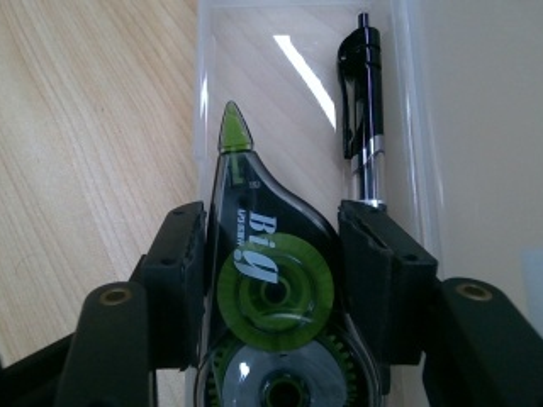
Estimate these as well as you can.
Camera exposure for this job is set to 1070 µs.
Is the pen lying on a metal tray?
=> No, the tray is clear plastic.
how far away is the green correction tape dispenser at column 253, row 199 from the camera in this shot
Answer in centimeters. A rough figure will do.
=> Approximately 9 cm
Give the depth of the black pen at column 360, row 94 relative to the camera. Answer in centimeters. A rough figure will do.
=> Approximately 14 cm
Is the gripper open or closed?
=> Partly open, around an object
How far is the green correction tape dispenser at column 253, row 199 to the black pen at column 360, row 94 (centimeters)? A rough figure will do.
=> Approximately 7 cm
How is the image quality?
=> The image is slightly soft and grainy, with a bright glare on the plastic tray.
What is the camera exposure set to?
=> The camera exposure is set to 1070 µs.
